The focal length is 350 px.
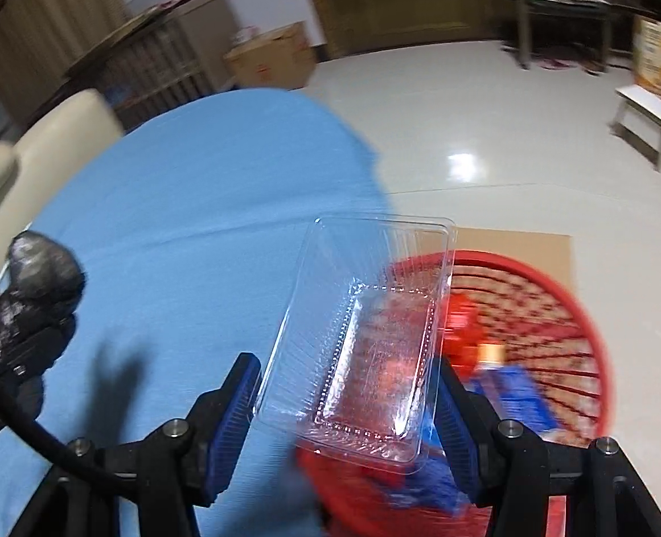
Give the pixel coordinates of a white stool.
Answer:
(651,122)

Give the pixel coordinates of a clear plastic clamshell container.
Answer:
(372, 338)

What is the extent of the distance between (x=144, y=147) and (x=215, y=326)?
1.679 ft

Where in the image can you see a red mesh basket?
[548, 320]

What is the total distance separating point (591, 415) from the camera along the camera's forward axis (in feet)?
0.607

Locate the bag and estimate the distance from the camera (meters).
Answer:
(41, 275), 0.142 meters

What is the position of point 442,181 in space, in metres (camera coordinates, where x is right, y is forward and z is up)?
(0.392, 1.156, 0.305)

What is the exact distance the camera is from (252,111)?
0.501 meters

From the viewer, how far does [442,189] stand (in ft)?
3.719

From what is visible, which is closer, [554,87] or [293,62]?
[554,87]

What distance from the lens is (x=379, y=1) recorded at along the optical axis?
6.095ft

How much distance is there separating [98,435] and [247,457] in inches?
6.06

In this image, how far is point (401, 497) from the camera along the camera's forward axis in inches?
9.25

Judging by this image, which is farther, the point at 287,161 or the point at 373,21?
the point at 373,21

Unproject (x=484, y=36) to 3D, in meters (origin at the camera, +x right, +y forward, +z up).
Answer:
(1.073, 1.890, 1.637)

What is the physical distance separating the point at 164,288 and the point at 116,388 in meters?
0.106

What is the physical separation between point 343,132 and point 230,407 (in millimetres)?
348

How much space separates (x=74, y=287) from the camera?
159mm

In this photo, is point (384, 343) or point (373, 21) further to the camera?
point (373, 21)

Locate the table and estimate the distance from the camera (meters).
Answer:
[197,218], 0.359 meters

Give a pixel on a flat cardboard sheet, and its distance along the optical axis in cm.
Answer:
(520, 246), 40.4 cm

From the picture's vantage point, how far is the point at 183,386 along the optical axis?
0.765ft

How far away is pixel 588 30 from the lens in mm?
1446
